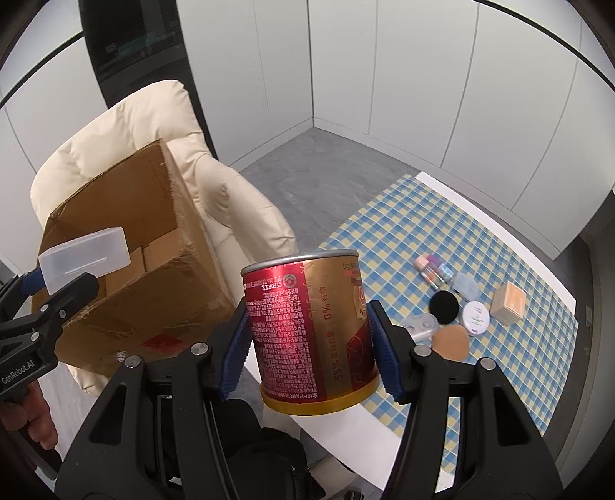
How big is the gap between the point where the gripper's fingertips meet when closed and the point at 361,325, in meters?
0.04

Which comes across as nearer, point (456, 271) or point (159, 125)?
point (456, 271)

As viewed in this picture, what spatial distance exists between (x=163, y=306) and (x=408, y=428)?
0.936 ft

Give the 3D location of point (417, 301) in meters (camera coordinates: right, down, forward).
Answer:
(0.177, 0.082, 0.341)

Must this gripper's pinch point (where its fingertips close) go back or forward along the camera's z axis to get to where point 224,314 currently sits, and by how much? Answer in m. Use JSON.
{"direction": "forward", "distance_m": 0.195}

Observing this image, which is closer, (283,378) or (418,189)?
(283,378)

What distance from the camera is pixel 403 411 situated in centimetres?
25.1

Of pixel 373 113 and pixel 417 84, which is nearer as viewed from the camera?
pixel 417 84

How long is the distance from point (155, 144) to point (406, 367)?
0.46 meters

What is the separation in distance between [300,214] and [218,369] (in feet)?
3.43

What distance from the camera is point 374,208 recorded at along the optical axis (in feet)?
1.47

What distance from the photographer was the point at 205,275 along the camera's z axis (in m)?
0.24

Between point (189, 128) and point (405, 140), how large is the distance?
1.16 meters

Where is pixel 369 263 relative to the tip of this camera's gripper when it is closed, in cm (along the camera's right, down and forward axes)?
(10.3, -1.5, 25.1)

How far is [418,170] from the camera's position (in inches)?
48.53

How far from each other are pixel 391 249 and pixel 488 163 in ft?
3.35

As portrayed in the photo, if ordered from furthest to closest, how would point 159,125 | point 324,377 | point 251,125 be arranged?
point 251,125, point 159,125, point 324,377

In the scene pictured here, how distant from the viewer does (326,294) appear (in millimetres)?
91

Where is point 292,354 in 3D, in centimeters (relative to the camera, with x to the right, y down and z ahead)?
(-0.5, 4.1, 8.7)

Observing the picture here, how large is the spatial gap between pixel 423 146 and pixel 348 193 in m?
0.54

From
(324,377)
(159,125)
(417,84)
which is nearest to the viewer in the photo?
(324,377)

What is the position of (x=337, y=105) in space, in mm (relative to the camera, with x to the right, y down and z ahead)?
(196, -919, 1294)

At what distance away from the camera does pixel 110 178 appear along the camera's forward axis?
12.36 inches

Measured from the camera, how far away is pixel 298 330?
3.45 inches

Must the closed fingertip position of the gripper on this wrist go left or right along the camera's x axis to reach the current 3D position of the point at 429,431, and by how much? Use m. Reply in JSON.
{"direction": "right", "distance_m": 0.032}

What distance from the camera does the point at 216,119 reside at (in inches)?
38.65

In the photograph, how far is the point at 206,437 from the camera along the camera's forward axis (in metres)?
0.04
